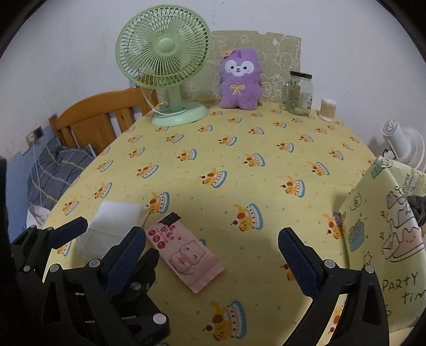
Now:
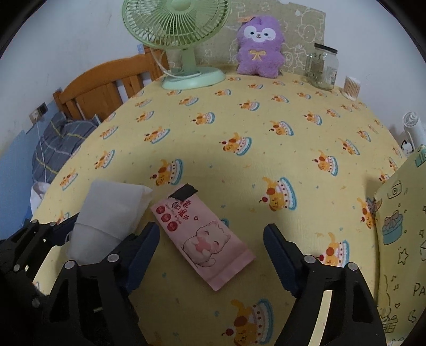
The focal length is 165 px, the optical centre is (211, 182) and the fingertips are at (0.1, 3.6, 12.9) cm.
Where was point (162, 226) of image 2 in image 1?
[153, 245]
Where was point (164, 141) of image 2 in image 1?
[153, 176]
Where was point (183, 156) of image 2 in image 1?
[169, 190]
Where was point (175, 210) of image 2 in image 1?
[163, 232]
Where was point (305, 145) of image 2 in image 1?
[275, 173]
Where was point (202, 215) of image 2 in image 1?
[184, 236]
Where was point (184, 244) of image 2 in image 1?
[170, 258]
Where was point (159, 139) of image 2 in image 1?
[150, 174]
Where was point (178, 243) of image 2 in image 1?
[165, 257]
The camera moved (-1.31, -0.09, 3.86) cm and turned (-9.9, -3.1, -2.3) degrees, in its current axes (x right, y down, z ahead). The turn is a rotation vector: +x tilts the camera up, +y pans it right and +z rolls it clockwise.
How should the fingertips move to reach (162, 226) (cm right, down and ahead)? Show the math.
In image 1: (153, 245)
Lens distortion: too large to triangulate
Estimated depth ≈ 12.6 cm
Right of the camera ≈ -4.0 cm
Down from the camera ≈ 3.6 cm
From the fingertips = (right, down, depth) − fingertips = (-4.0, 3.6, 12.6) − (0.1, 3.6, 12.9) = (-4.1, 0.0, -0.3) cm
Would the fingertips close on that exact spot? maybe
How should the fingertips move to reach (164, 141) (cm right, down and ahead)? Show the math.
In image 1: (153, 176)
Lens distortion: small
With the camera's turn undone = (153, 176) rotated by (9.9, 3.1, 2.3) degrees = (163, 145)
Parallax in y = 145 − 141 = 4 px, too small to triangulate
Estimated depth ≈ 20.9 cm
Right of the camera ≈ -6.3 cm
Down from the camera ≈ -5.5 cm
From the fingertips = (right, down, depth) − fingertips = (-6.3, -5.5, 20.9) − (0.1, 3.6, 12.9) = (-6.4, -9.1, 8.0) cm
Would the fingertips close on that exact spot? no
